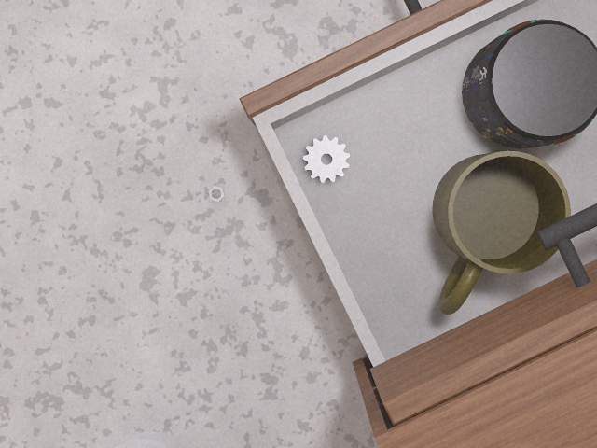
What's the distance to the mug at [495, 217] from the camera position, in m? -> 0.985
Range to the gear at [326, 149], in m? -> 0.973
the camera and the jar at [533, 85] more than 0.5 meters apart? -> Yes
